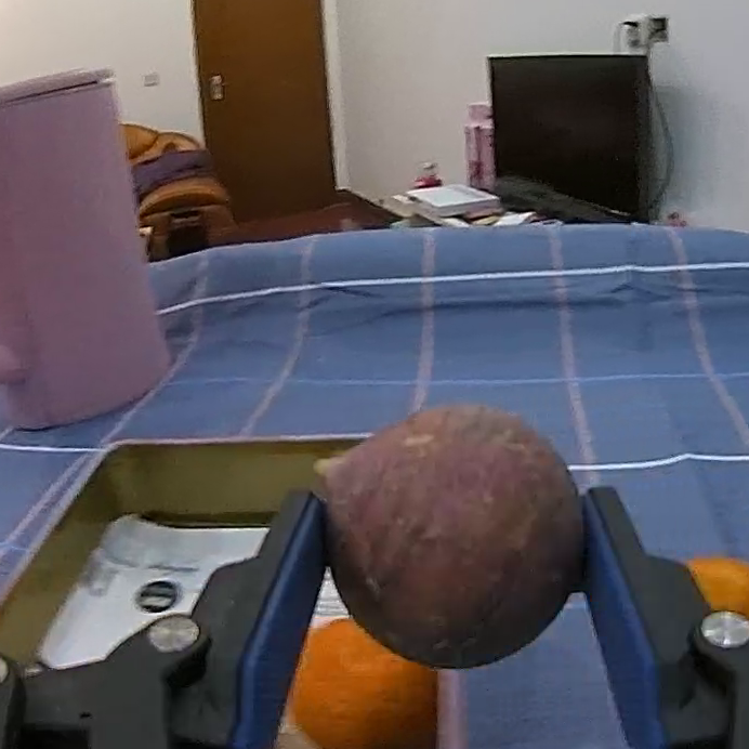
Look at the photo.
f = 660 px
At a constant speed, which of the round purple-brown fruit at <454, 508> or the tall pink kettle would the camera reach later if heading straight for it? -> the tall pink kettle
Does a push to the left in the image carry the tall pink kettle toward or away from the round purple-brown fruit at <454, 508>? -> away from
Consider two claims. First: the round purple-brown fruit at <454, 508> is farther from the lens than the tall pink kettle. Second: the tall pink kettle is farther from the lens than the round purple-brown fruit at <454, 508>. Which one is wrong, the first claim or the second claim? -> the first claim
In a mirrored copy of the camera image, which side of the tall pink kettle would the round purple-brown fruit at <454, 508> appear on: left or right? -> left
